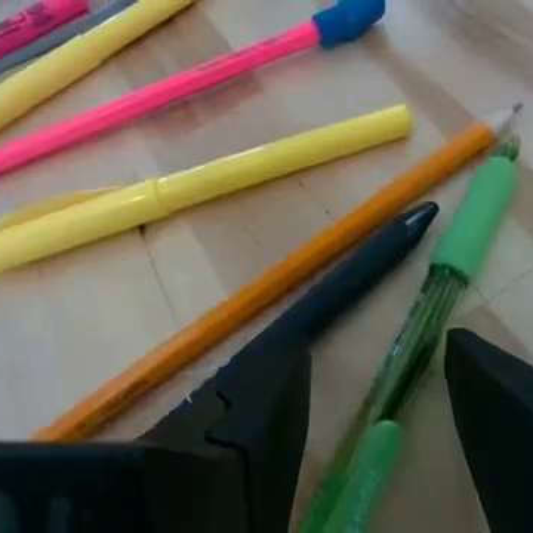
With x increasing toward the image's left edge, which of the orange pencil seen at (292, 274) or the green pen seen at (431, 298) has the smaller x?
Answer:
the green pen
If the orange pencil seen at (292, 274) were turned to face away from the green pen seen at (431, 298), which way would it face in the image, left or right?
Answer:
left
